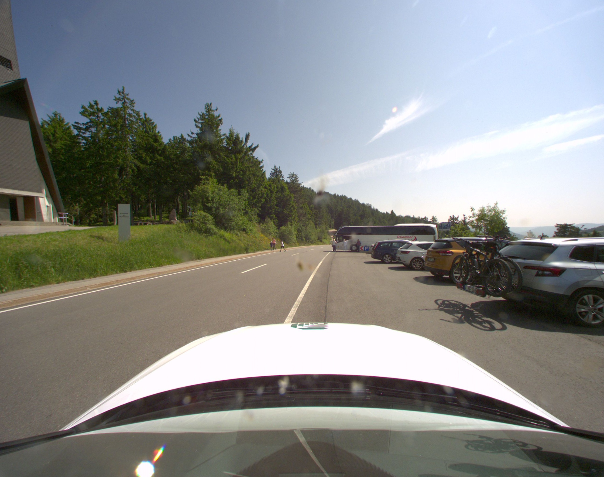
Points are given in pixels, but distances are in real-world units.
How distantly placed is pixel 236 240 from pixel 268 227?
15.0 m

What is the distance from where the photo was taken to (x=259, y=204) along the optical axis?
167ft

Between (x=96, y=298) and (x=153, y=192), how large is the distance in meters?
49.7

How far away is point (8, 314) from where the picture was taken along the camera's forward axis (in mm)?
4980

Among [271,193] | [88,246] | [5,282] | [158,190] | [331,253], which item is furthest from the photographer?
[271,193]

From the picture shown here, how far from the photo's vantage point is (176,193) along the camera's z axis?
1651 inches

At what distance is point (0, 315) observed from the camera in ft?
16.1

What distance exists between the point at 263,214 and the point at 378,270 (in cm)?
5773

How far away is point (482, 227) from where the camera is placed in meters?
18.3

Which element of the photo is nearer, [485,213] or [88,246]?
[88,246]

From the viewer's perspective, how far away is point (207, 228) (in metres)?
22.9

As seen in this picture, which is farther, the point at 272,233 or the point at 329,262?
the point at 272,233

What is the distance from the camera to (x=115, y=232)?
16170 mm

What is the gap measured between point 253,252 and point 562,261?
2436cm

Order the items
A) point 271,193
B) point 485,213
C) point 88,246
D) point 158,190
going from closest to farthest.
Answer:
point 88,246 → point 485,213 → point 158,190 → point 271,193

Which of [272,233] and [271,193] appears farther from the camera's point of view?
[271,193]

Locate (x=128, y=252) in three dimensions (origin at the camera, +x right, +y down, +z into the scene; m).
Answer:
(-9.53, 0.79, 12.09)

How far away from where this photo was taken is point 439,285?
24.3 feet

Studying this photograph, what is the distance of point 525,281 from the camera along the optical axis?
14.6 ft

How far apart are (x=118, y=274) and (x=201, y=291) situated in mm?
7213

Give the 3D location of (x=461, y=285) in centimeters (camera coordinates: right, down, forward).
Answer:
(364, 113, 531)

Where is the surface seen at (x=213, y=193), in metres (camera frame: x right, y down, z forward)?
(-11.61, -5.43, 28.29)

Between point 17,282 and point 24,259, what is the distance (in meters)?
0.96
